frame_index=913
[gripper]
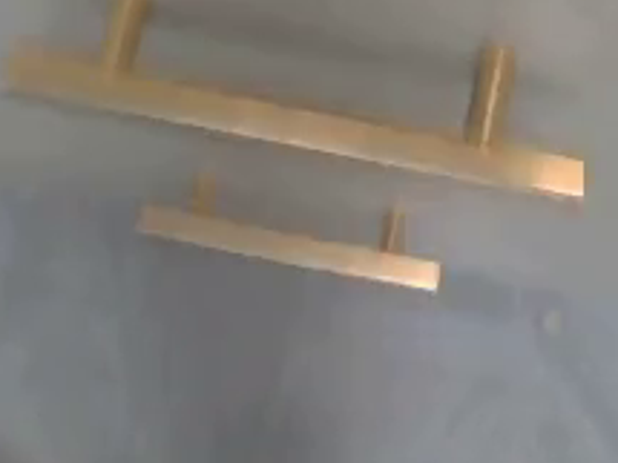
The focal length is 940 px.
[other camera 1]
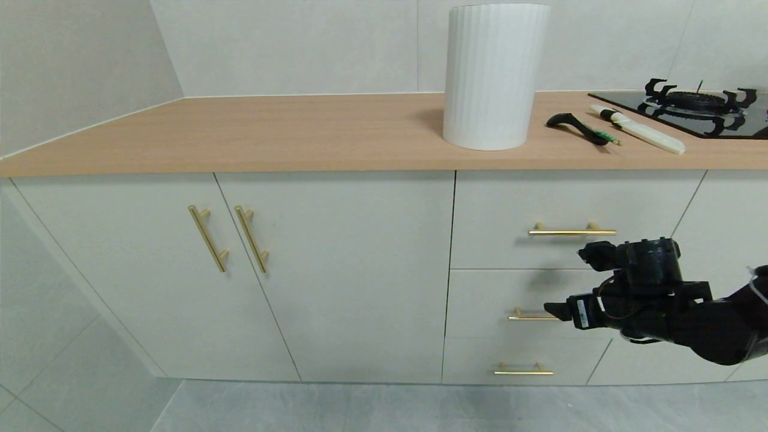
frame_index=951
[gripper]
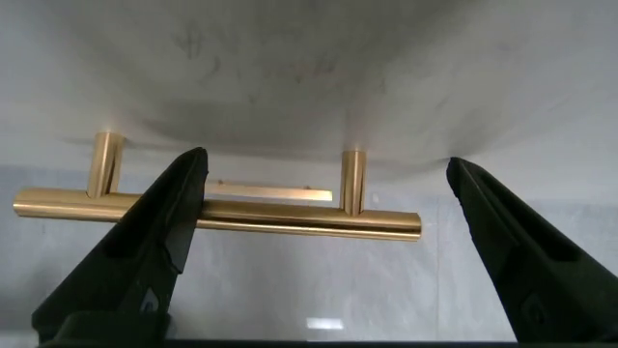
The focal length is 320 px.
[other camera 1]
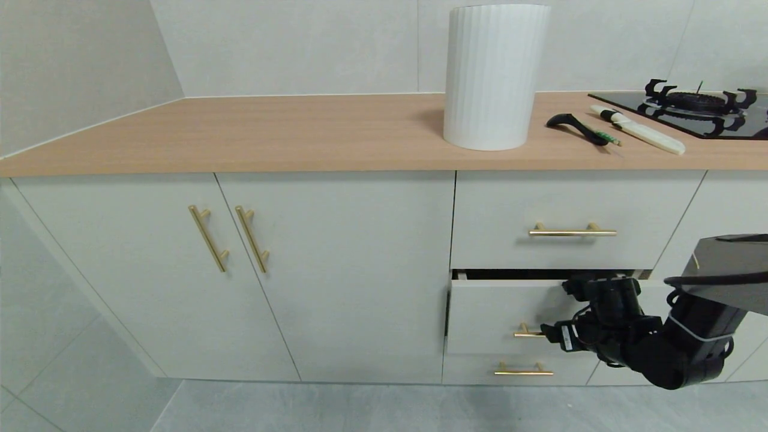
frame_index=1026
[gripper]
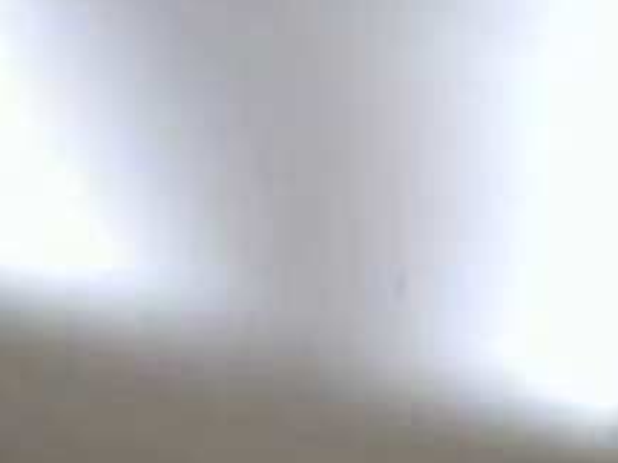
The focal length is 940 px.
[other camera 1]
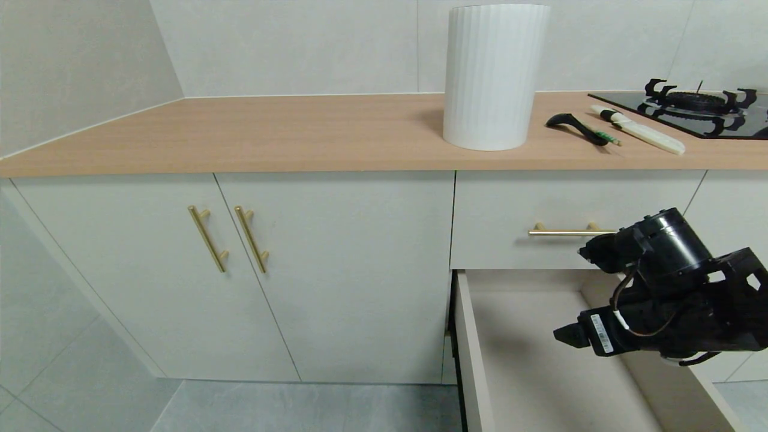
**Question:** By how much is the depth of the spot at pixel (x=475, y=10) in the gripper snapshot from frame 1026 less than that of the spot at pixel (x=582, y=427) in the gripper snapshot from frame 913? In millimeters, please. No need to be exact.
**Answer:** 312 millimetres

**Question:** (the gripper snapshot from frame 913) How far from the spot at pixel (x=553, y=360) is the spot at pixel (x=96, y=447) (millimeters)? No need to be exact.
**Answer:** 323 millimetres

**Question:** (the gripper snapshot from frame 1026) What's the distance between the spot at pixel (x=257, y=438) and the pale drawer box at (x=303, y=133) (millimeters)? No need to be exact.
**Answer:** 117 millimetres

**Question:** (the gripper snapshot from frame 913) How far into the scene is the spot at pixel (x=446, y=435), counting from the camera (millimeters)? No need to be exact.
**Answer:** 645 millimetres

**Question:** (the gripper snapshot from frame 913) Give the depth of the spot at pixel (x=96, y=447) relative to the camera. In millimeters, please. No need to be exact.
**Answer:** 643 millimetres

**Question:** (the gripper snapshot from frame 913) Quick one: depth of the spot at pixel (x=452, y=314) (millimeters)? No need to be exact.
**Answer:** 664 millimetres

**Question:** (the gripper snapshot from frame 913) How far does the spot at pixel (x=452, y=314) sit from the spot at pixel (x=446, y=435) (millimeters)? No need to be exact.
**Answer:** 84 millimetres

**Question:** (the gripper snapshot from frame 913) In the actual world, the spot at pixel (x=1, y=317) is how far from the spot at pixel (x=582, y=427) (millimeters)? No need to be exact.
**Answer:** 413 millimetres

